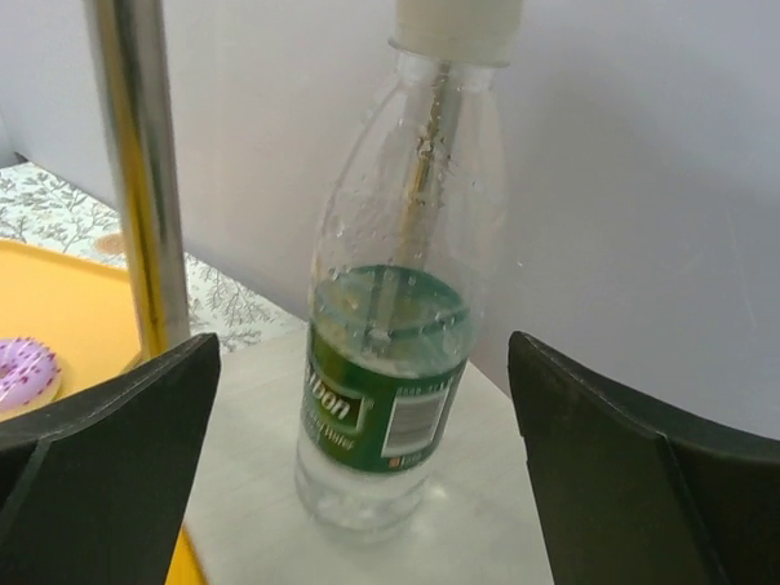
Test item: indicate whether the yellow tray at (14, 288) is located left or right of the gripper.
I'm going with left.
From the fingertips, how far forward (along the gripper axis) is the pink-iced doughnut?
It's 7.9cm.
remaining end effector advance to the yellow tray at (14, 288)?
19.1cm.
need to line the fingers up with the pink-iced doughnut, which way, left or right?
Left, judging by the image.
